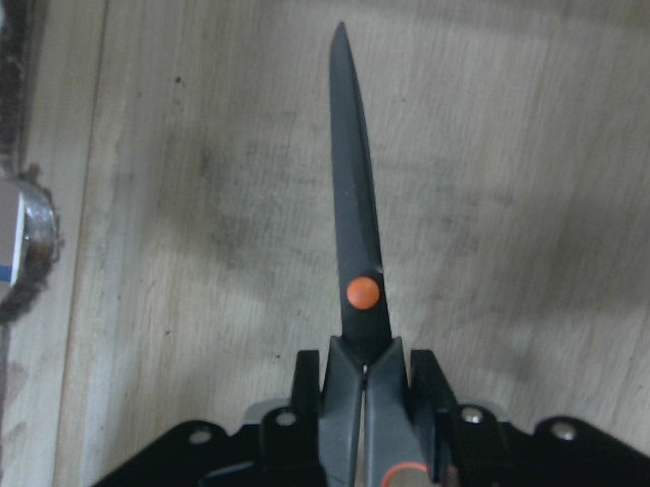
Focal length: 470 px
Please tell me the depth of the surface at (x=215, y=183) as seen from the camera. [cm] Answer: 17.9 cm.
Please tell me the depth of the surface at (x=592, y=378) as seen from the camera. [cm] Answer: 18.7 cm.
Please tell me the depth of the surface at (x=605, y=446) as seen from the camera. [cm] Answer: 10.0 cm.
Please tell me the depth of the surface at (x=247, y=164) as seen from the camera. [cm] Answer: 17.7 cm.
Please tell me the depth of the surface at (x=133, y=361) as seen from the camera. [cm] Answer: 18.6 cm.
Please tell me the depth of the surface at (x=342, y=185) as seen from the camera. [cm] Answer: 13.6 cm.
How far away does the surface at (x=543, y=64) sit from the point where this was shot (cm)? Answer: 16.8 cm.
